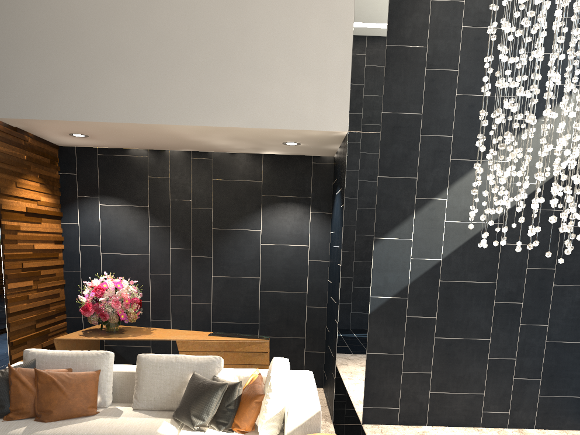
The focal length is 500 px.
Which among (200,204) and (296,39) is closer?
(296,39)

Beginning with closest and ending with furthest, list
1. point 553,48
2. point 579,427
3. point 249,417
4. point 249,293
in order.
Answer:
point 249,417, point 553,48, point 579,427, point 249,293

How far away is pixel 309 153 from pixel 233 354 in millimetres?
2441

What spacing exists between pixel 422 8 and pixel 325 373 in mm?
3770

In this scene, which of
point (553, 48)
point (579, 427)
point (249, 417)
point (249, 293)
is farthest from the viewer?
point (249, 293)

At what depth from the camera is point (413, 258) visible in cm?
485

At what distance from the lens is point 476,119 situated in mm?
4926

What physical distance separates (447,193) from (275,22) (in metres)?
2.15

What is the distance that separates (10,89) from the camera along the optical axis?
4897mm

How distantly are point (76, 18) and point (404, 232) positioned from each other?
346 cm

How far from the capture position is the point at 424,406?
477cm

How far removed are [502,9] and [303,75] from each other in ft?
5.98

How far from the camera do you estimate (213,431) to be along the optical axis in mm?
3362

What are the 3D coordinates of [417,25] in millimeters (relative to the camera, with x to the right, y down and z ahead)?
(1121, -1632, 4964)

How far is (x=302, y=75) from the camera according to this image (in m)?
4.93

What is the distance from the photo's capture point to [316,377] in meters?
6.05

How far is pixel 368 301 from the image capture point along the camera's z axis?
15.8 ft

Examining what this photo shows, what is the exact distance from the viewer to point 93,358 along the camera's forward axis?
3.89 meters

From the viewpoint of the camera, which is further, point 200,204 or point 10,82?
point 200,204

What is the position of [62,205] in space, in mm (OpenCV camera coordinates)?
(-2672, -132, 6137)

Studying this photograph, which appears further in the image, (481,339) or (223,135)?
(223,135)

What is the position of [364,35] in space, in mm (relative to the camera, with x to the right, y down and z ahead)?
(659, -1550, 4951)

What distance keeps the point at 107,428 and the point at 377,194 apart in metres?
3.10
